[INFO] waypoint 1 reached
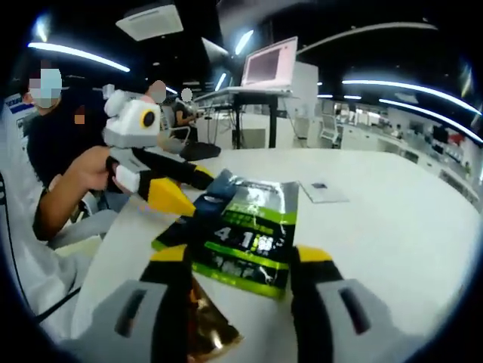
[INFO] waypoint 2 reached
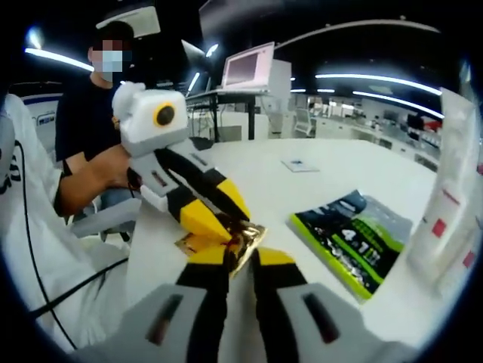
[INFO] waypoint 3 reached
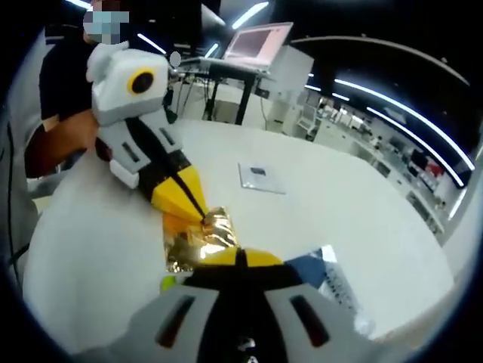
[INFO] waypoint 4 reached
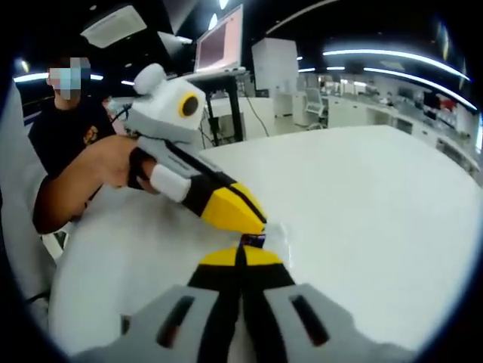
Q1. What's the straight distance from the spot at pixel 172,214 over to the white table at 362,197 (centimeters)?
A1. 23.5

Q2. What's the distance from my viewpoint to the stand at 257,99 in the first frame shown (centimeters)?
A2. 52.2

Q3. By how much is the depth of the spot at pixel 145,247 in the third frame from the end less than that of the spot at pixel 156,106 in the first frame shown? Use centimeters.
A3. 5.8

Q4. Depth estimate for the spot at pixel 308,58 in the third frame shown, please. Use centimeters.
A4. 343.6

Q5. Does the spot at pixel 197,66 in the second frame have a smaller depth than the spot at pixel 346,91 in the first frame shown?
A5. Yes

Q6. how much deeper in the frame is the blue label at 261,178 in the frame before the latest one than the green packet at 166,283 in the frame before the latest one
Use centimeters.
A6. 14.1

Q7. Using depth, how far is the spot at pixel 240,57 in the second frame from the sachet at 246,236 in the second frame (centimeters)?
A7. 84.8

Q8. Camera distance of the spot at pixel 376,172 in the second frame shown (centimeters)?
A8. 30.1

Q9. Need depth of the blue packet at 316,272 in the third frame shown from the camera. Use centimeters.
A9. 11.7

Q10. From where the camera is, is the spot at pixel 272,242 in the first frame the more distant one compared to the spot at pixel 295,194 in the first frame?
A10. No

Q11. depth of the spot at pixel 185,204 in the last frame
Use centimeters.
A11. 12.3

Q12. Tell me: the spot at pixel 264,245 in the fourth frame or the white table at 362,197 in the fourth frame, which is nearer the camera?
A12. spot at pixel 264,245 in the fourth frame

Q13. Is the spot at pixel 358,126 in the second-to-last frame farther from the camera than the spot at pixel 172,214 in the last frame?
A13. Yes

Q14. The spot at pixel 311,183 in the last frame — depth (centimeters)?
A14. 19.5

